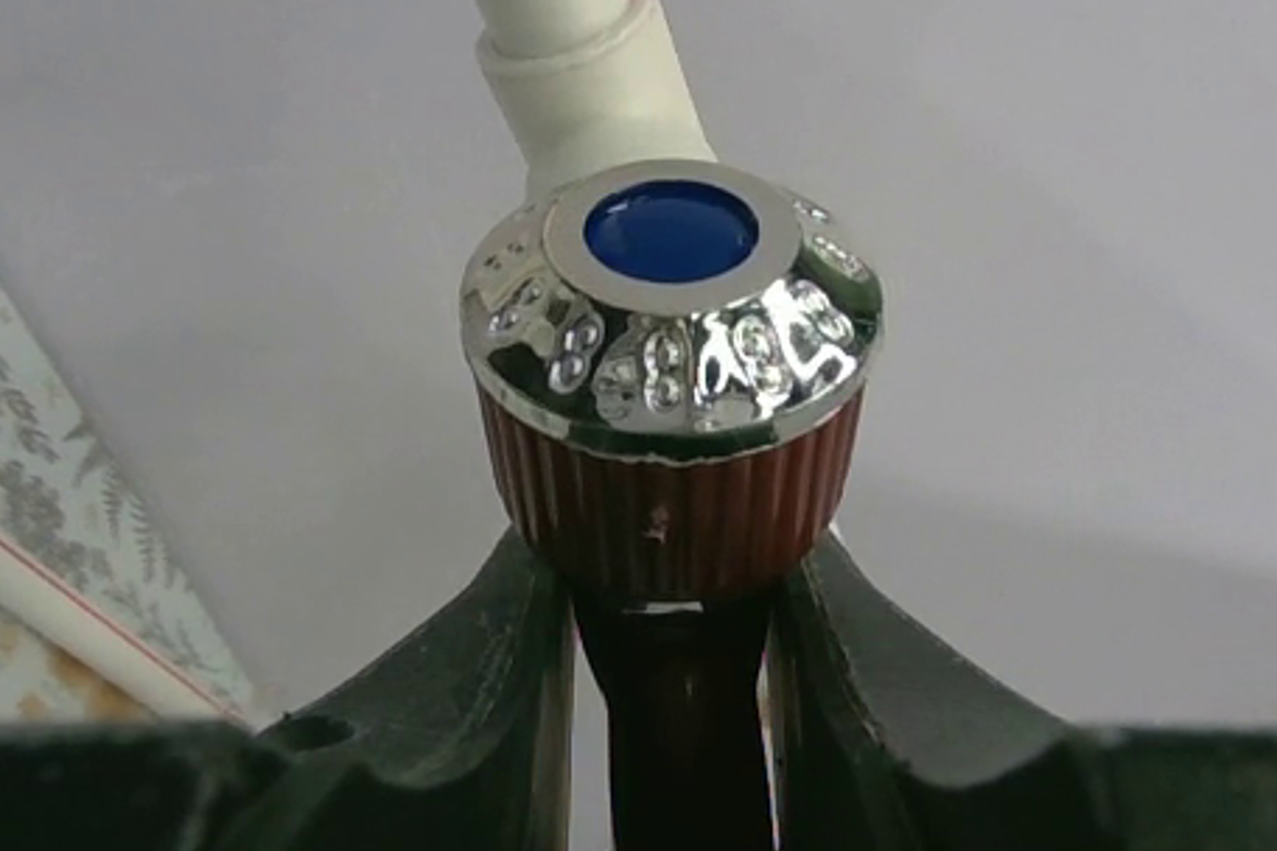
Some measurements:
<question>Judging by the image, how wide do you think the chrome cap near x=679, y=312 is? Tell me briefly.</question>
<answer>Somewhere near 4.0 cm.</answer>
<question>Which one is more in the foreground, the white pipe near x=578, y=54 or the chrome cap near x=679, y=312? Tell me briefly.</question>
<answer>the chrome cap</answer>
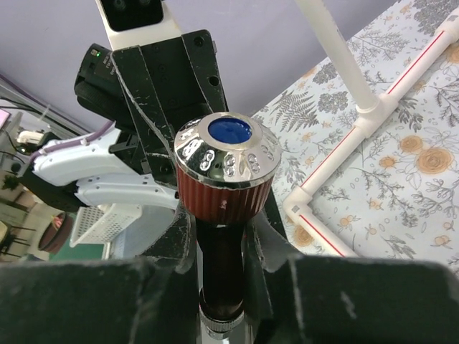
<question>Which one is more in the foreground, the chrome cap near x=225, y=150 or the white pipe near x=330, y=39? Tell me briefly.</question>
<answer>the chrome cap</answer>
